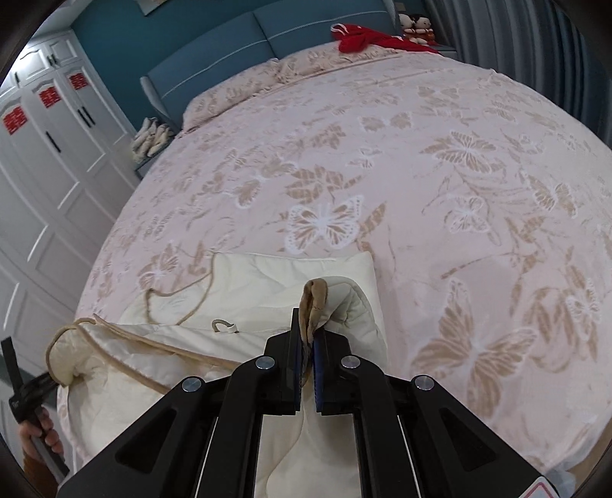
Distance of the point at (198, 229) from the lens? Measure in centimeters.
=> 43.3 centimeters
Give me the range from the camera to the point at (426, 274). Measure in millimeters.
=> 220 millimeters
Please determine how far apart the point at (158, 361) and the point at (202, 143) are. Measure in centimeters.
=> 93.3 centimeters
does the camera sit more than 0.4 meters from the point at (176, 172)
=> yes
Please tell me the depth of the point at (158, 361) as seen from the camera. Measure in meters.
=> 0.199 meters
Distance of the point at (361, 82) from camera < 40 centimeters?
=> no
